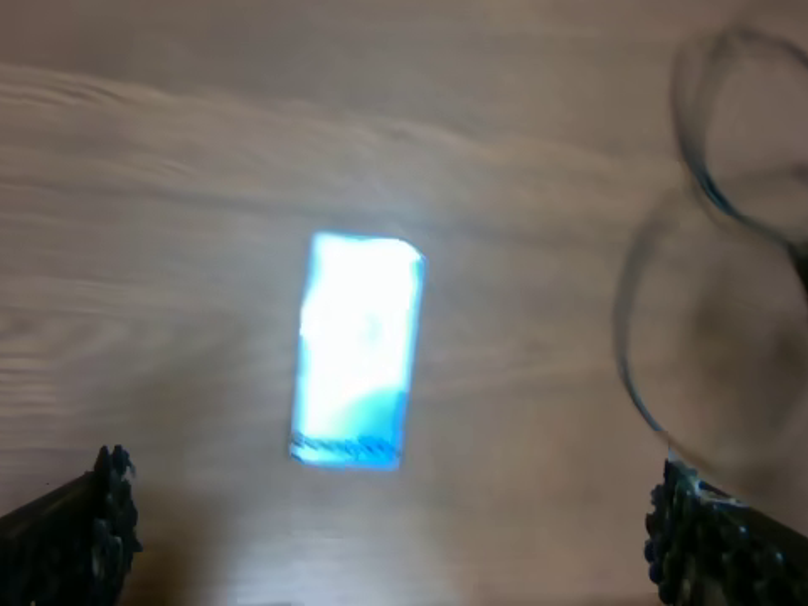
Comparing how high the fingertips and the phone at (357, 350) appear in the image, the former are lower.
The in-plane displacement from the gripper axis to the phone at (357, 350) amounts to 3 cm left and 13 cm down.
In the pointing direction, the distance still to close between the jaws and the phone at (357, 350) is 26 cm.
